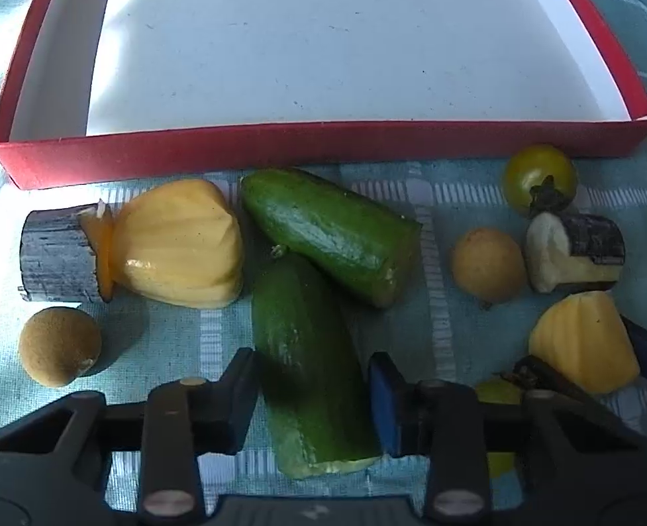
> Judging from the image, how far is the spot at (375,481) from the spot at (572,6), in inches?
11.7
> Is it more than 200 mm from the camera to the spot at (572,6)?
yes
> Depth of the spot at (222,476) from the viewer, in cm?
15.6
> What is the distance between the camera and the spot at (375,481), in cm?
16.1
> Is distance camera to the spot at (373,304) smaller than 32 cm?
yes
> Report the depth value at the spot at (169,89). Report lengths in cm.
21.3
